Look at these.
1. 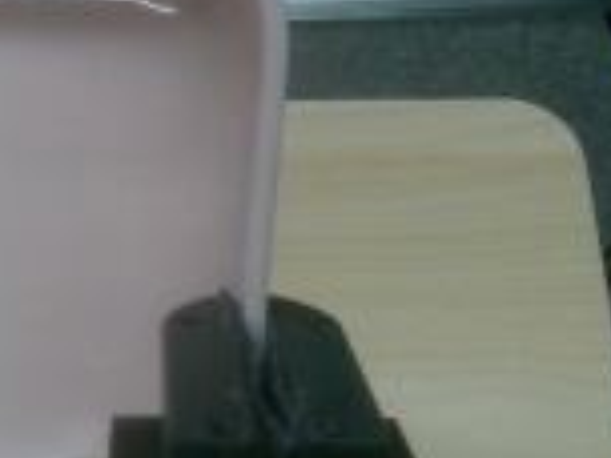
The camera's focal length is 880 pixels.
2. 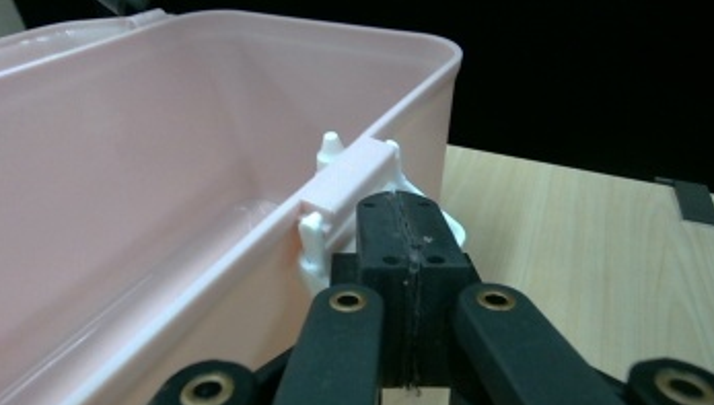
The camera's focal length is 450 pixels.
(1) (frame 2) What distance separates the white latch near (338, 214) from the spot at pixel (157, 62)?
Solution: 19.1 centimeters
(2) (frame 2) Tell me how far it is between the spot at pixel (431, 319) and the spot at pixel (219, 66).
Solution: 22.3 centimeters
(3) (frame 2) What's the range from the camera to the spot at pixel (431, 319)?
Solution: 7.6 centimeters
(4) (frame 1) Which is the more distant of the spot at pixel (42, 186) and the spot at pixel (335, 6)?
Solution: the spot at pixel (335, 6)
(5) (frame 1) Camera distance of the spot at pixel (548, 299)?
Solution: 28.8 centimeters
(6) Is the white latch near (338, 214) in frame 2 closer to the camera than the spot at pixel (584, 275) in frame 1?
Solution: yes
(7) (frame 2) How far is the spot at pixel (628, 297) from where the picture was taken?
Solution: 23.9 centimeters
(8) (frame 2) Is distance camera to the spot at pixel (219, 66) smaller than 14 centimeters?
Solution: no
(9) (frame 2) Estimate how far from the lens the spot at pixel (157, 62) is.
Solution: 22.9 centimeters
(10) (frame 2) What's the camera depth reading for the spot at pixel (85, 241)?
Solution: 22.1 centimeters
